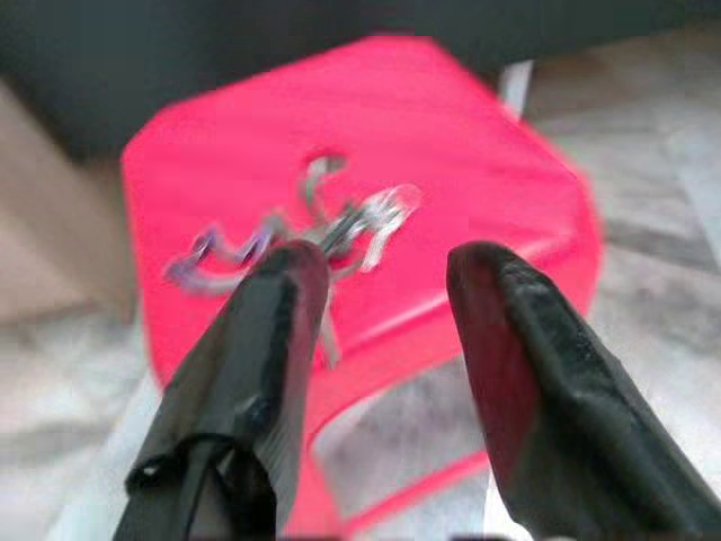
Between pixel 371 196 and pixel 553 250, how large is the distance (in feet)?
0.35

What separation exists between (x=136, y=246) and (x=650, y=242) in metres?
0.79

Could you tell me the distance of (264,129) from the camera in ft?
1.08

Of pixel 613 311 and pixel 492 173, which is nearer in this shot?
pixel 492 173

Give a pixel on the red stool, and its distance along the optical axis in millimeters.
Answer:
[473, 148], 290 millimeters

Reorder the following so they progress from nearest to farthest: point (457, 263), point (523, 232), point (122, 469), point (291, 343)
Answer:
point (291, 343) < point (457, 263) < point (523, 232) < point (122, 469)

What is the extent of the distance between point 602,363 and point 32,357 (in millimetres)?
960

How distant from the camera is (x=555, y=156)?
0.921ft

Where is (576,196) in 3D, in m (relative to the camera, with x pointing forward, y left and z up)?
(0.257, -0.121, 0.038)

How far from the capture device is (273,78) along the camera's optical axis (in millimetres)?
380

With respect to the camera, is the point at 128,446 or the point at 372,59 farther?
the point at 128,446

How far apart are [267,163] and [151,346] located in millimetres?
139

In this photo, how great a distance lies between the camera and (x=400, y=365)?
257 mm

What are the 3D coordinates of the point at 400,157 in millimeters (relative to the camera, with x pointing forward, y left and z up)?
(291, -24, 68)

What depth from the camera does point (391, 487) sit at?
22.74 inches

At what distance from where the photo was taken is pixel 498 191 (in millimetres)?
264

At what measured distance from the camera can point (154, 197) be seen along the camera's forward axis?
0.957 ft

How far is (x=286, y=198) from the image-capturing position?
10.93 inches
